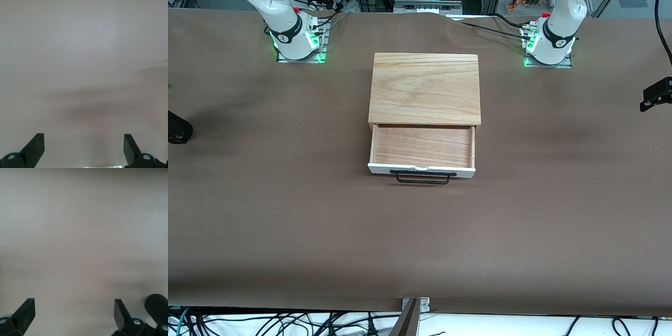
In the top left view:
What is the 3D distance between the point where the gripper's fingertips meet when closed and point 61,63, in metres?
0.443

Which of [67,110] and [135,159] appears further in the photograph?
[67,110]

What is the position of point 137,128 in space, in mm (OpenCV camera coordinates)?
(251, 212, 619)

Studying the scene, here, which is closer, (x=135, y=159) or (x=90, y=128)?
(x=135, y=159)

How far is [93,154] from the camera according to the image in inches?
25.80

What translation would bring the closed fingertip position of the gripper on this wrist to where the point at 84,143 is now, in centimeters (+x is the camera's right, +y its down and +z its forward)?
(0.0, 21.7, 47.9)

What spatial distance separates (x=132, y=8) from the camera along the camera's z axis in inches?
20.15

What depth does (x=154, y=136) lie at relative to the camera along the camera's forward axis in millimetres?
622

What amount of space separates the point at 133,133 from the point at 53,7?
2.105 ft

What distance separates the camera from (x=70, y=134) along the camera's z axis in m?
0.637

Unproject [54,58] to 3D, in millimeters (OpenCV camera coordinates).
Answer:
(-121, -104, 566)

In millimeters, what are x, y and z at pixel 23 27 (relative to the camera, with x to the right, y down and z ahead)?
(-235, -220, 547)

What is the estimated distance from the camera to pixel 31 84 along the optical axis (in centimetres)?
59.3

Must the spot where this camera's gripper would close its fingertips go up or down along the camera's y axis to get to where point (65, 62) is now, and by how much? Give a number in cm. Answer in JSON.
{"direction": "up", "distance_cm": 15.3}

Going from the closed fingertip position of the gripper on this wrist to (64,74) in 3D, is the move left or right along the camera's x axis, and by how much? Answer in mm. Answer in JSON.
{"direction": "left", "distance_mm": 83}

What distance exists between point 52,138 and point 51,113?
12.9 centimetres

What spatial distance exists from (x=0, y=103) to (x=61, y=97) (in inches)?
10.62

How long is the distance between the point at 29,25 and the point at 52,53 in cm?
13.6

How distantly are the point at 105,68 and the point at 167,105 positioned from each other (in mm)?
335

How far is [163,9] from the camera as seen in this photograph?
20.00 inches

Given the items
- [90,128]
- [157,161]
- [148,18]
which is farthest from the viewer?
[90,128]

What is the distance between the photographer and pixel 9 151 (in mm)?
662

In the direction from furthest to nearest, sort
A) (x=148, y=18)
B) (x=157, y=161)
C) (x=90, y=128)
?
(x=90, y=128) > (x=148, y=18) > (x=157, y=161)

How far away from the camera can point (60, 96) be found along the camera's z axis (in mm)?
601

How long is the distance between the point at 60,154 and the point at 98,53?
1.679ft

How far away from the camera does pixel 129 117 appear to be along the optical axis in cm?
60.8
